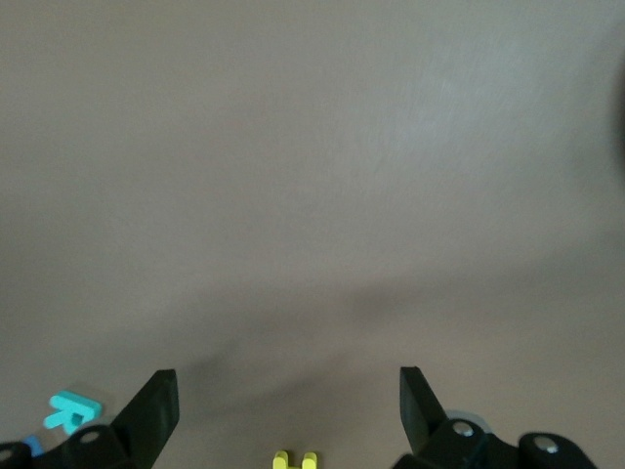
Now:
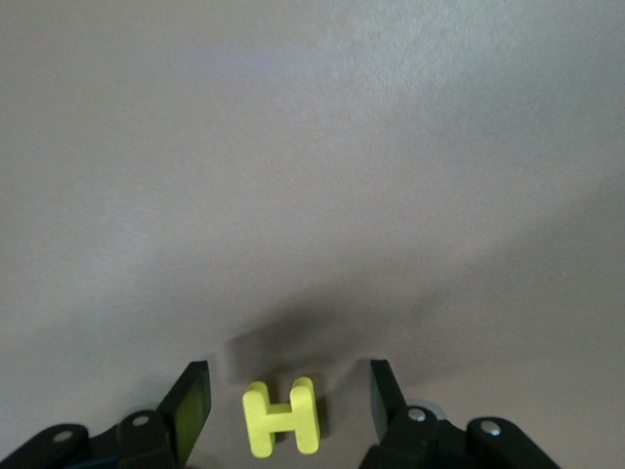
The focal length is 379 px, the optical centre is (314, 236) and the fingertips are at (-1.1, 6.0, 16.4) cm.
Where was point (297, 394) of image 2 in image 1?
[306, 463]
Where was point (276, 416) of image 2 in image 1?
out of view
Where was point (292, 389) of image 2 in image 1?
[303, 460]
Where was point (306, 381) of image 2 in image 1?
[313, 456]
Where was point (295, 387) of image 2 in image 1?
[305, 459]
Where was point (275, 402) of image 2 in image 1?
[291, 465]
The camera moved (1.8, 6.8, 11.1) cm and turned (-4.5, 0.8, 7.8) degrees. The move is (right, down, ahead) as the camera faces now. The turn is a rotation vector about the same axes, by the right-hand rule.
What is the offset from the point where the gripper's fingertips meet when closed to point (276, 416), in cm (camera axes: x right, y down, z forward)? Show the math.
Same point in image 1: out of view, so can't triangulate
Depth by eye ≈ 15.2 cm
Right of the camera = (x - centre x) * depth / focal length = (276 - 314) * 15.2 / 379 = -1.5 cm
Down from the camera = (y - centre y) * depth / focal length = (416 - 236) * 15.2 / 379 = 7.2 cm
Offset = (right, down, depth) - fingertips = (-1.5, 7.2, 15.2) - (-1.1, 6.0, 16.4) = (-0.4, 1.2, -1.2) cm
Between the fingers? maybe
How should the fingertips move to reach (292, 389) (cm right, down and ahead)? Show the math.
Same point in image 1: (303, 460)
Lens distortion: small
With the camera's turn undone = (303, 460) rotated by (4.5, -0.8, -7.8) degrees = (326, 421)
Parallax in x = 326 - 292 = 34 px
Pixels from centre = 326 - 314 = 12 px
Depth = (focal length * move right - pixels from centre * move ahead) / parallax = (379 * 1.8 - 12 * 11.1) / 34 = (682.2 - 133.2) / 34 = 549 / 34 = 16.1 cm
Right of the camera = (x - centre x) * depth / focal length = (292 - 314) * 16.1 / 379 = -0.9 cm
Down from the camera = (y - centre y) * depth / focal length = (389 - 236) * 16.1 / 379 = 6.5 cm
Offset = (right, down, depth) - fingertips = (-0.9, 6.5, 16.1) - (-1.1, 6.0, 16.4) = (0.2, 0.5, -0.3) cm
Between the fingers? yes
